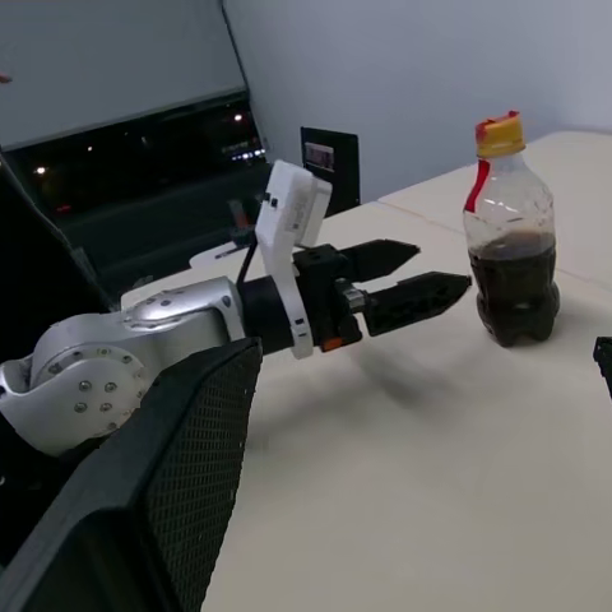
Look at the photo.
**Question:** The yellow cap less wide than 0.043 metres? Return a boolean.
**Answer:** True

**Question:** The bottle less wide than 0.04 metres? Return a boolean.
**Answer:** False

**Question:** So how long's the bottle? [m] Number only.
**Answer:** 0.156

